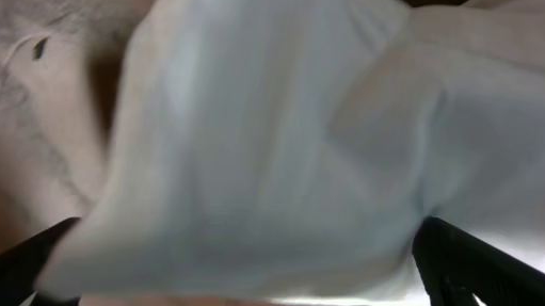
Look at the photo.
**Looking down the gripper's axis, how far ahead of the tips is the white garment at pixel (336,114)?**
around 2.4 centimeters

**I want to point straight at the white garment at pixel (336,114). In my camera view, up or down?**
up

**Give me the side offset to the white garment at pixel (336,114), measured from the fingertips.**
2.6 centimeters right

